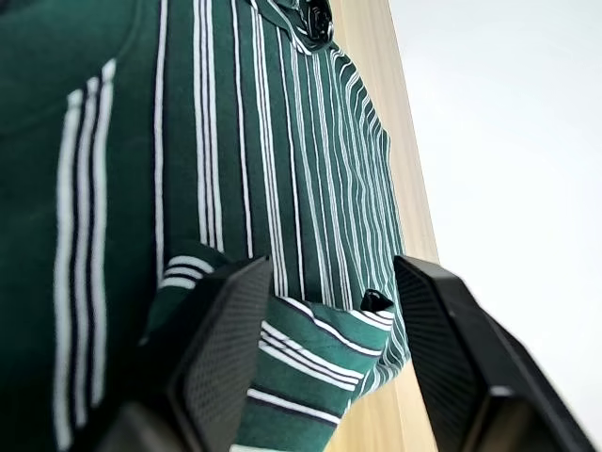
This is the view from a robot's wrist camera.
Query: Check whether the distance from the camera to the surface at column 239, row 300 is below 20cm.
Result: yes
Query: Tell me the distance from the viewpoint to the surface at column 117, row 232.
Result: 9.9cm
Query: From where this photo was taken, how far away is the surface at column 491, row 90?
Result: 60.0cm
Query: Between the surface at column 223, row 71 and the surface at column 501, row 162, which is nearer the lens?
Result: the surface at column 223, row 71
